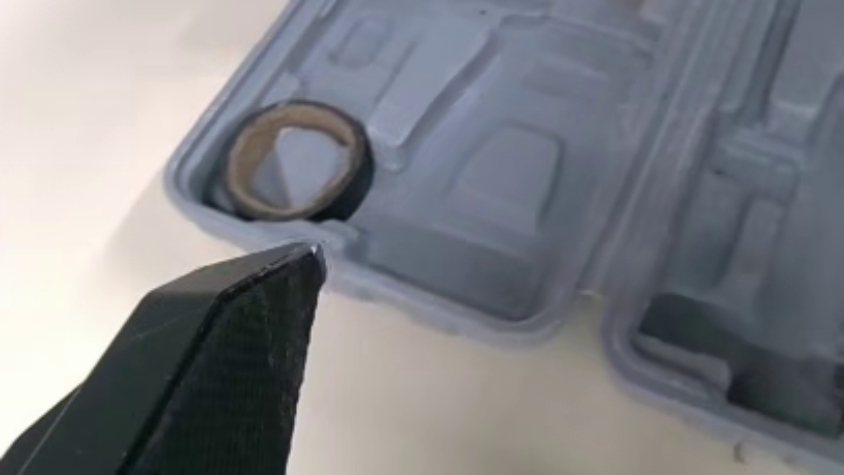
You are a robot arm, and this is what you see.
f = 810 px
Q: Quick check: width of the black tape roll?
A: 4.3 cm.
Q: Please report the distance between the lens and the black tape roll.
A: 22.9 cm.
